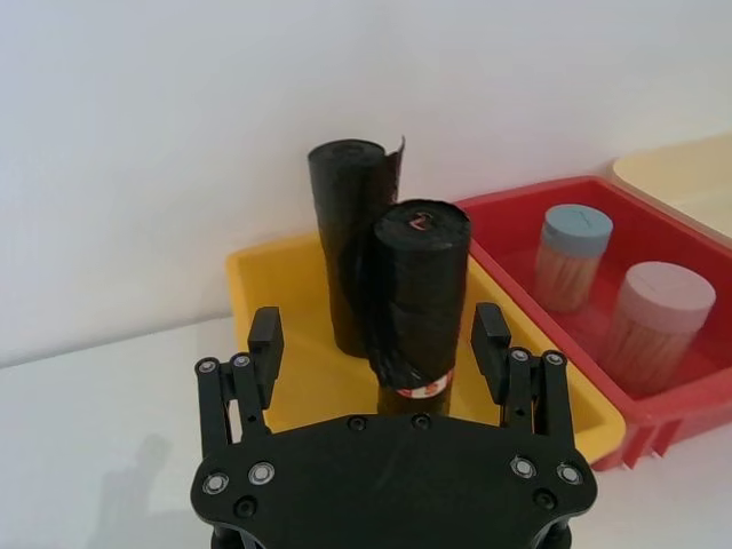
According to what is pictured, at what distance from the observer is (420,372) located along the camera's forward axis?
9.10 inches

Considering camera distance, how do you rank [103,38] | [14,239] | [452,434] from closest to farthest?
[452,434]
[103,38]
[14,239]

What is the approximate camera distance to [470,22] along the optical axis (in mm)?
343

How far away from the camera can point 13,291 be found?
1.152 feet

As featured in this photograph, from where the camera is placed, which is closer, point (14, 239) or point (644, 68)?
point (14, 239)

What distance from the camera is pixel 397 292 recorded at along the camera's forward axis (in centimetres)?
20.6

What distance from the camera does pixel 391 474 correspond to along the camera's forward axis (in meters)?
0.100

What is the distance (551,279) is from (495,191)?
0.375ft

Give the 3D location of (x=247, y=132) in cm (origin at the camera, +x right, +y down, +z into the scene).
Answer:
(-9.0, -11.1, 33.8)

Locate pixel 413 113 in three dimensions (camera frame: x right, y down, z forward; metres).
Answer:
(0.038, -0.136, 0.370)

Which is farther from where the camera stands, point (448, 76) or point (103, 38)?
point (448, 76)

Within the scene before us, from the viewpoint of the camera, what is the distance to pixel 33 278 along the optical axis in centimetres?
35.1

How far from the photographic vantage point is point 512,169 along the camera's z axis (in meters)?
0.431

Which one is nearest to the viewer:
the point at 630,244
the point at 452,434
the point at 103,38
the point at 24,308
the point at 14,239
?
the point at 452,434

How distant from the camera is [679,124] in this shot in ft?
1.526

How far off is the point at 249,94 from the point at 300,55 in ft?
0.149

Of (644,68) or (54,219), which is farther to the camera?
(644,68)

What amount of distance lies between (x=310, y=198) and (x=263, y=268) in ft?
0.234

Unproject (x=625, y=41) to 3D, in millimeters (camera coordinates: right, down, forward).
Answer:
(227, -209, 392)

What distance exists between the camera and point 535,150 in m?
0.427

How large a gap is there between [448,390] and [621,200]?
0.907 feet

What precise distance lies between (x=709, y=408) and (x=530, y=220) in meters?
0.246

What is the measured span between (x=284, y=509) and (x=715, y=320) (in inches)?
14.91
